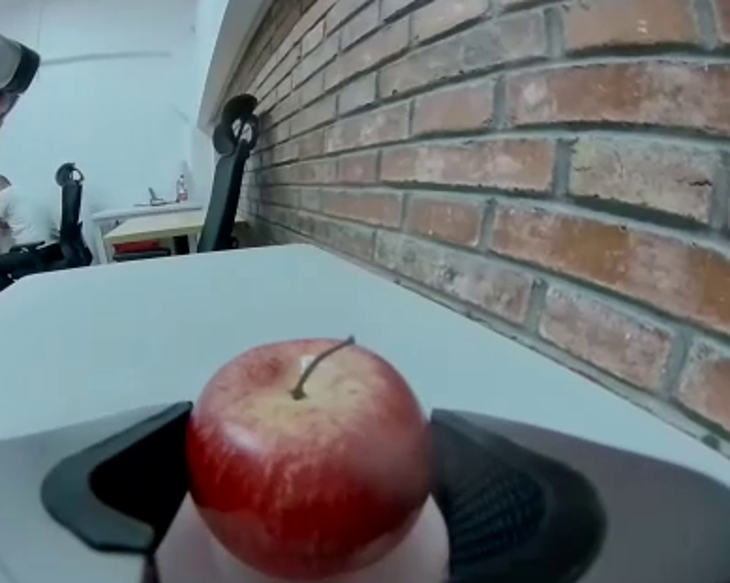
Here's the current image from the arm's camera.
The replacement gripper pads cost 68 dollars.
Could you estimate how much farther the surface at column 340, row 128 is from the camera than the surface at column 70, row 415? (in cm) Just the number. 33.4
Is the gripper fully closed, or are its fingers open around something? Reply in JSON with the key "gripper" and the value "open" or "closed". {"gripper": "open"}
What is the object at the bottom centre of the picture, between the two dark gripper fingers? It is a red apple with a stem.
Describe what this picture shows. A red apple sits between two dark gripper fingers over a white table beside a brick wall, with black office chairs and another table in the background.
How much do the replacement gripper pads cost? 68 dollars
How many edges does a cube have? 12 edges
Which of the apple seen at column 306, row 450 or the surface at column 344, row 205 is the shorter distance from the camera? apple seen at column 306, row 450
